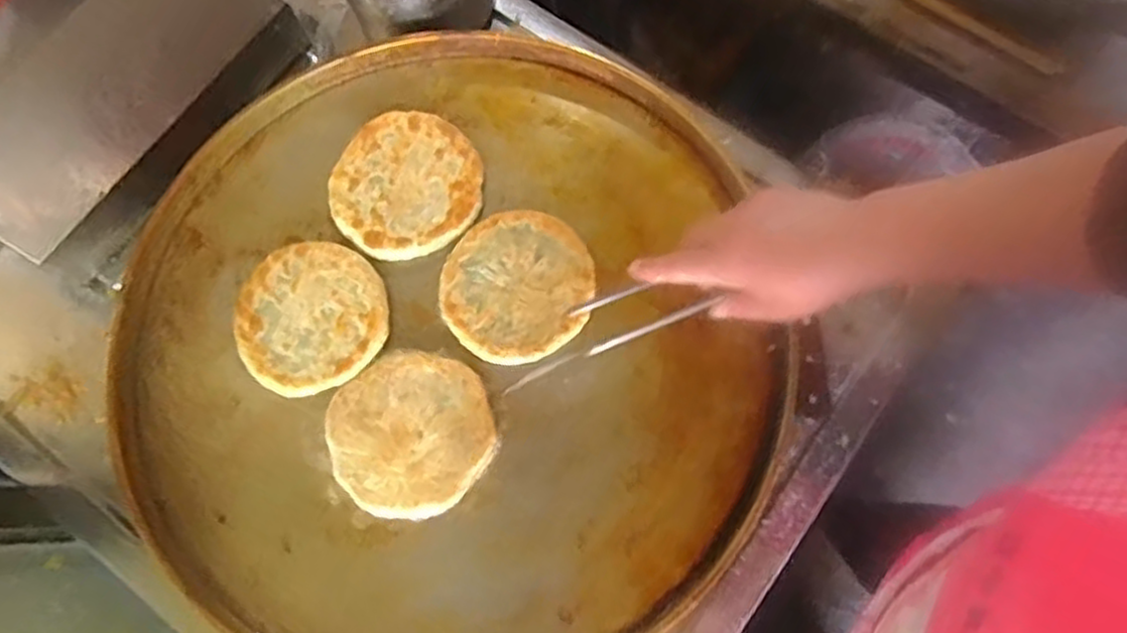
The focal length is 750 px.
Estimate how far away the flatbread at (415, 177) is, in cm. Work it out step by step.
Endpoints: (327, 185), (483, 185)
True size ~ 12.9 cm
Apparent size = 483 - 327 = 156 px
Depth = focal length * true size / apparent size = 750 * 12.9 / 156 = 62.0 cm
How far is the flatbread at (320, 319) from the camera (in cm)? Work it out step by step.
Endpoints: (310, 240), (310, 396)
True size ~ 12.4 cm
Apparent size = 396 - 240 = 156 px
Depth = focal length * true size / apparent size = 750 * 12.4 / 156 = 59.6 cm
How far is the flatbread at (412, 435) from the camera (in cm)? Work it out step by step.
Endpoints: (324, 435), (499, 435)
True size ~ 13.4 cm
Apparent size = 499 - 324 = 175 px
Depth = focal length * true size / apparent size = 750 * 13.4 / 175 = 57.4 cm
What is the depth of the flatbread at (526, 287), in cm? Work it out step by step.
Endpoints: (437, 288), (596, 288)
True size ~ 12.7 cm
Apparent size = 596 - 437 = 159 px
Depth = focal length * true size / apparent size = 750 * 12.7 / 159 = 59.9 cm
